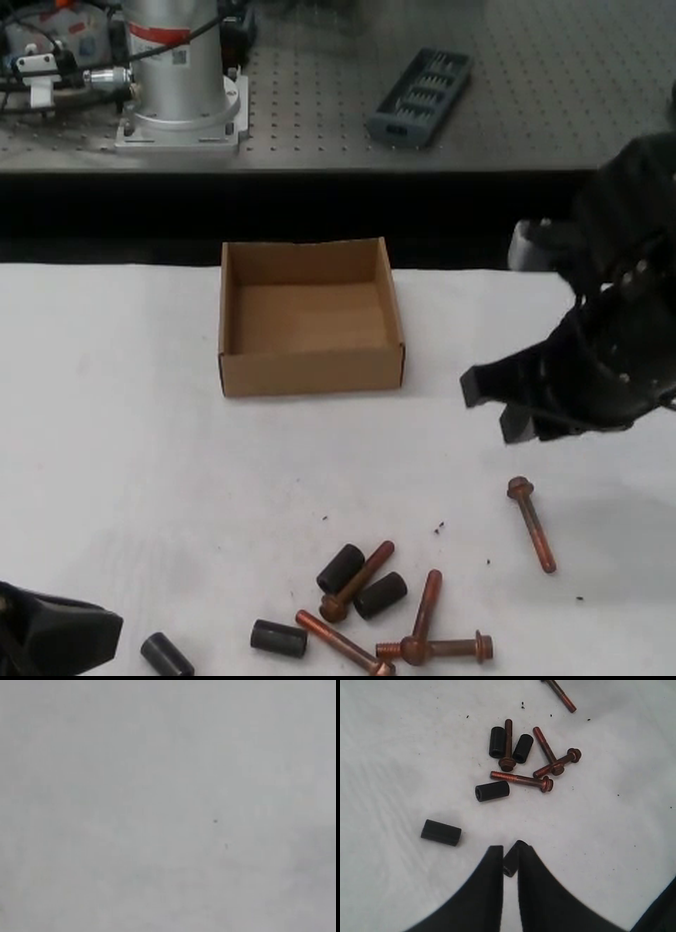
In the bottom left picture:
farther one between the spot at (26, 732) and the spot at (247, 836): the spot at (26, 732)
true distance the spot at (101, 772) to the spot at (85, 746): 0.5 inches
the spot at (206, 881) range from camera: 8.1 inches
the spot at (101, 772) depth (from camera): 8.8 inches
the spot at (326, 839) distance from viewpoint: 7.6 inches
